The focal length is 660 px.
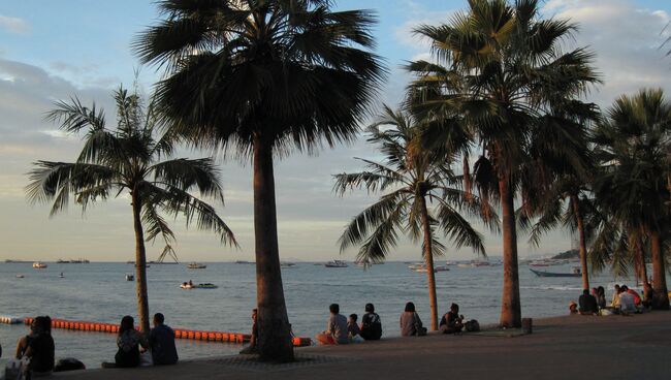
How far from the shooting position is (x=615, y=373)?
10.9 metres

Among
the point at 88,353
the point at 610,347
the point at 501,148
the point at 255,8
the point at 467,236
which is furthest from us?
the point at 88,353

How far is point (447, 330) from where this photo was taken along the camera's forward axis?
18.9m

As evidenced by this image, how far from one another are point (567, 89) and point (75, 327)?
34844 mm

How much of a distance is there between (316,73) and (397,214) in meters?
10.2

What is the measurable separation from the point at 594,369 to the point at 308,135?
682cm

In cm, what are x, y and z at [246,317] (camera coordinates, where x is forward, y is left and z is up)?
(5266, 713, -1019)

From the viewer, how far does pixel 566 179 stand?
24391 mm

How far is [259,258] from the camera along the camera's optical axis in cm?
1295

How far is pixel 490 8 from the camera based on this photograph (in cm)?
1714

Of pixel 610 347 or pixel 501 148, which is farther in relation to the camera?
pixel 501 148

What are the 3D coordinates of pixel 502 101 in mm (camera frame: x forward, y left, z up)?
(17625, -4458, 2360)

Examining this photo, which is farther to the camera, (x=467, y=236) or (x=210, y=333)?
(x=210, y=333)

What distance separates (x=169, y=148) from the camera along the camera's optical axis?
1773 centimetres

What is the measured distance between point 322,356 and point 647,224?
16.8 meters

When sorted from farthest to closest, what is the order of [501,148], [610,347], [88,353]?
1. [88,353]
2. [501,148]
3. [610,347]

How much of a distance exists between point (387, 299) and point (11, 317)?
4107cm

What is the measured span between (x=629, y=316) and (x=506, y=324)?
6.79 metres

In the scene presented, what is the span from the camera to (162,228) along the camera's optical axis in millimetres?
18484

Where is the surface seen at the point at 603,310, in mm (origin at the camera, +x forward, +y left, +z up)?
(24234, -9850, -4422)

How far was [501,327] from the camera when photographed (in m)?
19.1

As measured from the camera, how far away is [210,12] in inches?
492

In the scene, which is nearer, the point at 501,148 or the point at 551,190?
the point at 501,148
